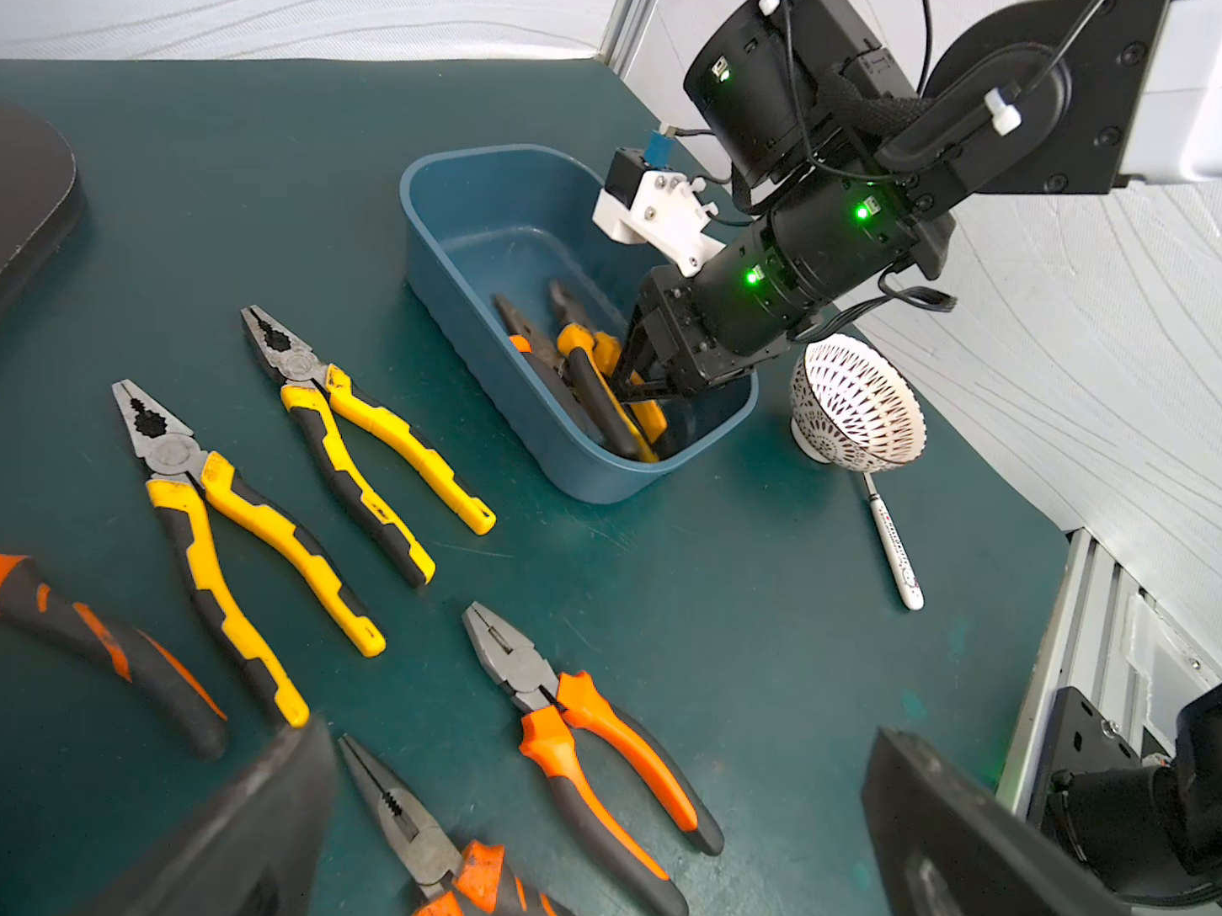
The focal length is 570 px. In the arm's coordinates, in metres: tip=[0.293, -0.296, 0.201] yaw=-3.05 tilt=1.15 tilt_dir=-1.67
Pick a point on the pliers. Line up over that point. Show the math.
Pliers: pixel (546, 693)
Where the gripper would land: (429, 837)
Error right in the picture ≈ 0.045 m
Error up in the picture ≈ 0.055 m
Picture right, in the arm's axes = (cos(yaw), sin(yaw)) = (cos(-3.05), sin(-3.05)) = (-0.996, -0.091)
Picture up, in the arm's axes = (-sin(yaw), cos(yaw)) = (0.091, -0.996)
Move = error right * picture right + error up * picture up = 0.045 * (-0.996, -0.091) + 0.055 * (0.091, -0.996) = (-0.040, -0.059) m
Goal = tip + move = (0.293, -0.296) + (-0.040, -0.059) = (0.253, -0.355) m
Distance to move = sqrt((-0.040)^2 + (-0.059)^2) = 0.071 m
Lined up before the move (within 0.02 m)? 0.071 >= 0.02, so no
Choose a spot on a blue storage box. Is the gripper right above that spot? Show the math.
Blue storage box: pixel (495, 205)
Where the gripper would land: (429, 837)
Error right in the picture ≈ -0.020 m (measured in the arm's xy plane; from this camera angle, the point appears right of the landing spot)
Error up in the picture ≈ 0.363 m
Picture right, in the arm's axes = (cos(yaw), sin(yaw)) = (cos(-3.05), sin(-3.05)) = (-0.996, -0.091)
Picture up, in the arm's axes = (-sin(yaw), cos(yaw)) = (0.091, -0.996)
Move = error right * picture right + error up * picture up = -0.020 * (-0.996, -0.091) + 0.363 * (0.091, -0.996) = (0.053, -0.360) m
Goal = tip + move = (0.293, -0.296) + (0.053, -0.360) = (0.346, -0.656) m
Distance to move = sqrt(0.053^2 + (-0.360)^2) = 0.364 m
Lined up (within 0.02 m)? 0.364 >= 0.02, so no
